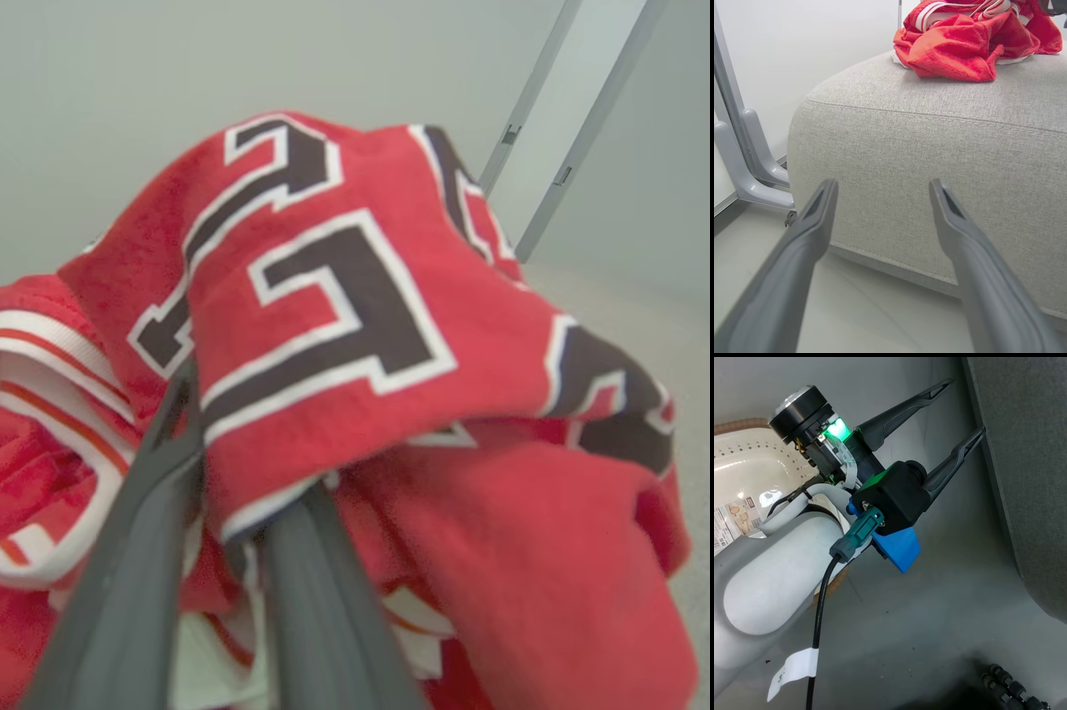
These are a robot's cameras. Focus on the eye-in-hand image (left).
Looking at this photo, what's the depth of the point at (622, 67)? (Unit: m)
0.974 m.

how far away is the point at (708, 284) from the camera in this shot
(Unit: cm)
93.4 cm.

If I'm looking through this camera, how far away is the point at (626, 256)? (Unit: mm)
1017 mm.

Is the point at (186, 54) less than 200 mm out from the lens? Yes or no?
No.

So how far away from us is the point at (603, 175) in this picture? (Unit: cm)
103.2 cm.

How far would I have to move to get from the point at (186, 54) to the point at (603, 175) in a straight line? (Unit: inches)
31.5 in.

